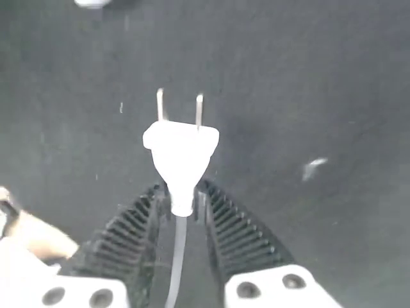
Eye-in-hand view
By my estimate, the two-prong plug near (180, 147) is 11.2 centimeters from the camera.
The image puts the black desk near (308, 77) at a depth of 14.9 centimeters.
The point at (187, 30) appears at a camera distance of 13.7 centimeters.
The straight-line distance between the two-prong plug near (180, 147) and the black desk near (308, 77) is 8.1 centimeters.
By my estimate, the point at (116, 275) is 7.9 centimeters from the camera.
